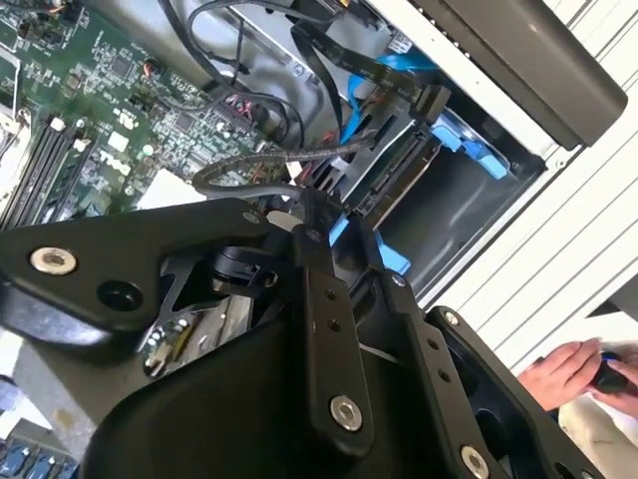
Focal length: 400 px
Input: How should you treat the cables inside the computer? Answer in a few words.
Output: Gently, without yanking or snagging them.
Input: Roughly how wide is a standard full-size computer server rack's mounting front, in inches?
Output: A standard server rack's mounting front is 19 inches wide.
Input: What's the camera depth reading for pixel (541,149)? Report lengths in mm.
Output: 190 millimetres
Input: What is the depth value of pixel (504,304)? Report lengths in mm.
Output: 437 millimetres
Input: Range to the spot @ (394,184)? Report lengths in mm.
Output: 211 millimetres
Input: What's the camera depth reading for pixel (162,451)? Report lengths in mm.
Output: 55 millimetres
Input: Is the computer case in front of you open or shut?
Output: The computer case is open, with its insides exposed.
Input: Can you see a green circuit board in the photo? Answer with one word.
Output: Yes
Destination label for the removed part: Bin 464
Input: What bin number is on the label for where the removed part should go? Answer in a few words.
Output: Bin 464
